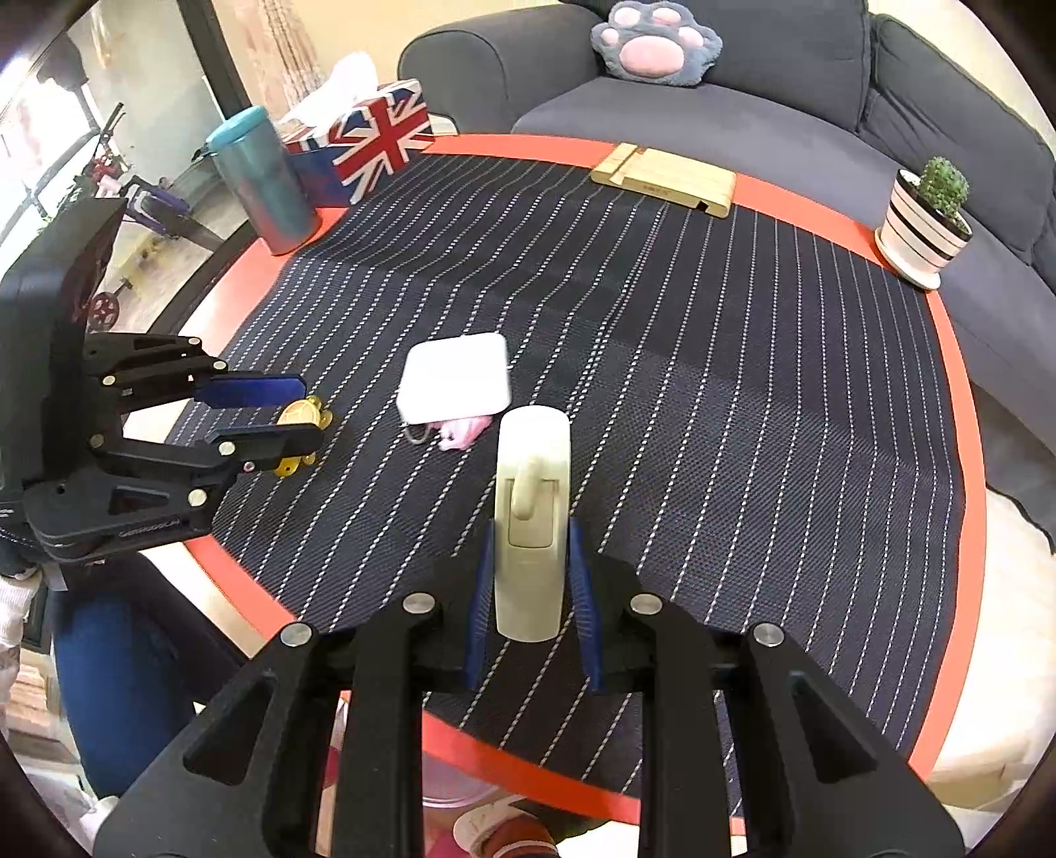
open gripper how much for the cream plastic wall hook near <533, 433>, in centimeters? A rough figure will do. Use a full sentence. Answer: A grasp on the cream plastic wall hook near <533, 433> requires a jaw opening of about 2cm.
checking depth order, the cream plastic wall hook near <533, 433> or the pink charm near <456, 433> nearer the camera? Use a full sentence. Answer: Between the pink charm near <456, 433> and the cream plastic wall hook near <533, 433>, the nearer to the camera turns out to be the cream plastic wall hook.
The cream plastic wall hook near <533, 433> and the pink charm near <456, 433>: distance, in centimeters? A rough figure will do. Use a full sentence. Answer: The distance from the cream plastic wall hook near <533, 433> to the pink charm near <456, 433> is 9cm.
